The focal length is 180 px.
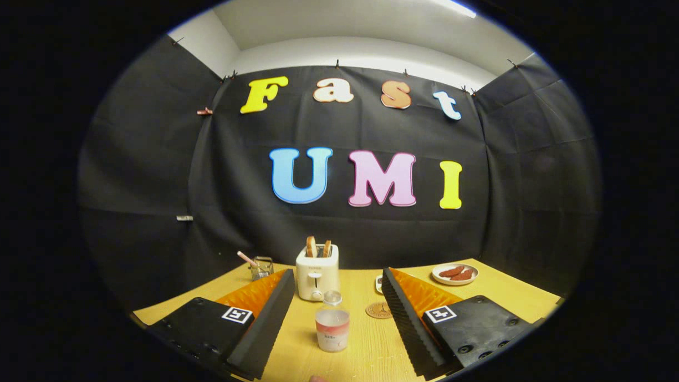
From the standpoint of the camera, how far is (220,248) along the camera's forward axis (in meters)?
0.77

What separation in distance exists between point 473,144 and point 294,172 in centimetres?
116.5

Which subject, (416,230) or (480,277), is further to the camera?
(416,230)

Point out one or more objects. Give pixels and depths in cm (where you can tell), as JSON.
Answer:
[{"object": "white toaster", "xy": [317, 273], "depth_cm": 44.4}, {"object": "glass cup", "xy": [261, 268]}, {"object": "round brown coaster", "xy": [378, 310], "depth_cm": 39.3}, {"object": "wooden table", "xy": [365, 361]}, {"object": "small clear bottle", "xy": [332, 329]}]

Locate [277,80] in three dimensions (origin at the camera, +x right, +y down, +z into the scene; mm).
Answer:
(-400, -827, 918)

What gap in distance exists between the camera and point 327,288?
444 millimetres

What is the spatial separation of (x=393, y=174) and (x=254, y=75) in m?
1.21

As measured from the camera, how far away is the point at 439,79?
106.7cm

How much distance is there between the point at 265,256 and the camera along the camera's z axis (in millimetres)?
798

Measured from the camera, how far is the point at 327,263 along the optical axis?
455 millimetres

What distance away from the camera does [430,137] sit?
3.064ft

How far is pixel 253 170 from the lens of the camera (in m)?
0.84

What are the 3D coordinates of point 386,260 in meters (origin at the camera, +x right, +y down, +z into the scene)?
(0.233, 0.400, 0.827)

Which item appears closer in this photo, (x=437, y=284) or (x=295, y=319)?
(x=295, y=319)

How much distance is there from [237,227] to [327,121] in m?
0.78

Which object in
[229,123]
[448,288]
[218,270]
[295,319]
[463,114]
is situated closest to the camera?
[295,319]

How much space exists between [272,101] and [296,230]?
2.766ft

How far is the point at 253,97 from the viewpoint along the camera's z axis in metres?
0.89
